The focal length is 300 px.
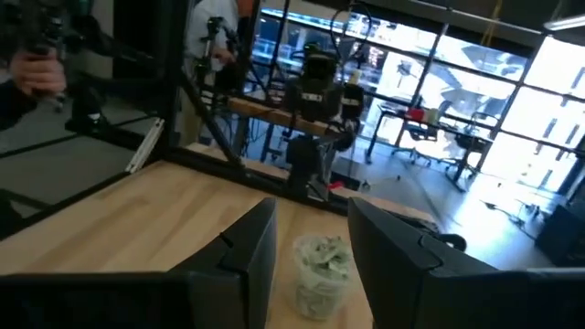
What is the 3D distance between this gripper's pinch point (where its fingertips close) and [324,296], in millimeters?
336

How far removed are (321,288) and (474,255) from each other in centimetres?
259.9

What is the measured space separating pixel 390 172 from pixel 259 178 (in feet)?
11.481

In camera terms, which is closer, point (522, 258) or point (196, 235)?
point (196, 235)

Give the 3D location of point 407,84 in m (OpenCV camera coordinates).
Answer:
(1.610, -1.087, 4.090)

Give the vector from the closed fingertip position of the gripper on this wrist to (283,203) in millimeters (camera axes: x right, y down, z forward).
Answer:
(-26, 78, 612)

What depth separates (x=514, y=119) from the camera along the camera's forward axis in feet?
13.045

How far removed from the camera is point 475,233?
287.1cm

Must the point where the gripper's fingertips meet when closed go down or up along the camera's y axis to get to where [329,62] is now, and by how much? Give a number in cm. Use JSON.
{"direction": "up", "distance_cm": 21.8}

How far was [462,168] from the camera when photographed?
13.778ft

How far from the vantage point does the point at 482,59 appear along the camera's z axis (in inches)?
152.95

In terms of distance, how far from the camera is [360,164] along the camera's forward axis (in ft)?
12.871

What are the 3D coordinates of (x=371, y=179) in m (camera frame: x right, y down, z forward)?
(0.952, 0.189, 3.496)

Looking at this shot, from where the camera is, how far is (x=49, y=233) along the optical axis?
1.446ft

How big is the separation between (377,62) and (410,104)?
0.738 m

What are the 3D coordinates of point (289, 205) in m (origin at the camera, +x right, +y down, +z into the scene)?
(-0.003, 0.100, 0.720)

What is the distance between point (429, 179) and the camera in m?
4.098

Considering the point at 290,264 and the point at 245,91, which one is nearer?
the point at 290,264

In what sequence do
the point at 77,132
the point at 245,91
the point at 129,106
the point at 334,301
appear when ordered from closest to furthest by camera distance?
the point at 334,301 < the point at 77,132 < the point at 129,106 < the point at 245,91

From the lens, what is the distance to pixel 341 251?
0.422m

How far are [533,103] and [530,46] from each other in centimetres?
73.5

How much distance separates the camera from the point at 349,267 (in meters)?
0.414

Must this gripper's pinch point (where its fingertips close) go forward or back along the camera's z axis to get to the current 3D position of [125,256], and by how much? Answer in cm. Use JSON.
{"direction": "forward", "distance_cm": 32.8}

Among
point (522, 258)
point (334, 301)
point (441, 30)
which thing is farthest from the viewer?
point (441, 30)

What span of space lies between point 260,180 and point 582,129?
4959 mm

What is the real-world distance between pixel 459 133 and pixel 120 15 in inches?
178.51

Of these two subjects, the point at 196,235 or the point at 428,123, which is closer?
the point at 196,235
